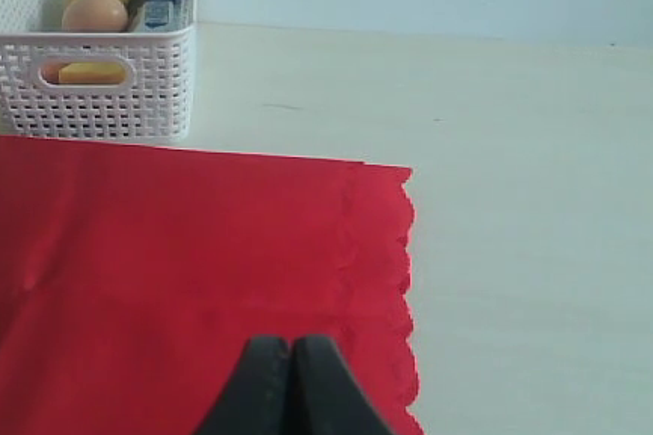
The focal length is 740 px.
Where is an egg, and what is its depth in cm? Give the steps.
Location: (92, 12)
Edges: (64, 12), (127, 12)
Span in pixels = 127 - 64 = 63 px
Physical span: about 5.0 cm
Depth = focal length * physical span / span in pixels = 740 * 5.0 / 63 = 58.7 cm
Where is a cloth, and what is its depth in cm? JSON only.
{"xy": [125, 266], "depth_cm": 42.1}
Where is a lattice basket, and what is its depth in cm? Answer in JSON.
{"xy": [18, 8], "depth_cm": 58.0}
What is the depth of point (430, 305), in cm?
41.1
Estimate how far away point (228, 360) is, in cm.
37.2
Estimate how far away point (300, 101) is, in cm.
57.9
